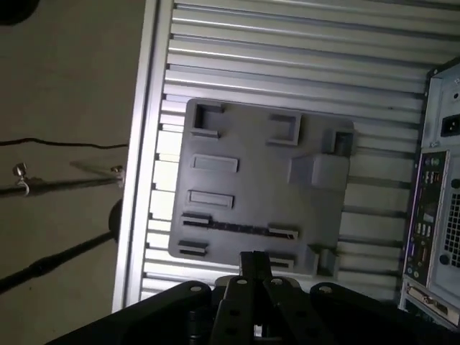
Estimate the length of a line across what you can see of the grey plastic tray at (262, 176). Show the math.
Physical span: about 21.6 cm
Opposite edges: (178, 176), (343, 198)
Apparent span = sqrt((343 - 178)^2 + (198 - 176)^2) = 166 px
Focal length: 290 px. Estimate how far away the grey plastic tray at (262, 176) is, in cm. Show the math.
Depth = focal length * physical span / apparent span = 290 * 21.6 / 166 = 37.7 cm
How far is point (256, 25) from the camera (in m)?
0.368
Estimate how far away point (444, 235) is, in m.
0.302
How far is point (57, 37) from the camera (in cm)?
116.2
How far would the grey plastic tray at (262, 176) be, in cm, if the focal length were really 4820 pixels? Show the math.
Depth = focal length * physical span / apparent span = 4820 * 21.6 / 166 = 627.2 cm
